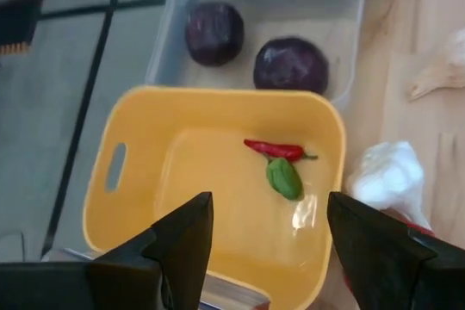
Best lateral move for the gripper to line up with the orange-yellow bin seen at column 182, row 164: left.
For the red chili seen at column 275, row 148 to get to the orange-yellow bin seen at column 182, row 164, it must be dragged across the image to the left.
